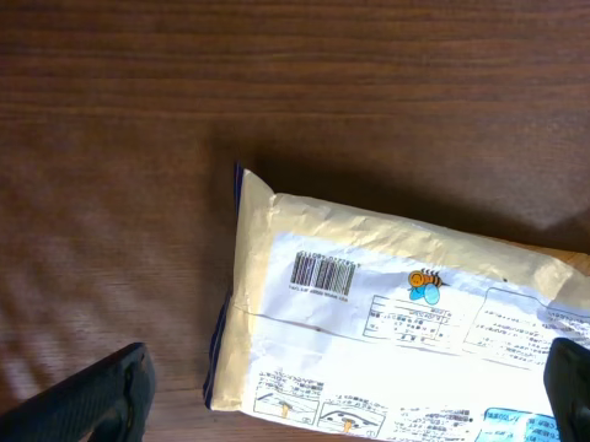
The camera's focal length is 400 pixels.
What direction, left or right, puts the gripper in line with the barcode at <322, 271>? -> left
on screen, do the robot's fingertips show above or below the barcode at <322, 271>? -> below
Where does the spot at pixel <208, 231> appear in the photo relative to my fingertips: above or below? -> above
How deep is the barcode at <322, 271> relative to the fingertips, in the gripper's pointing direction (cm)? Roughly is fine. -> 7 centimetres
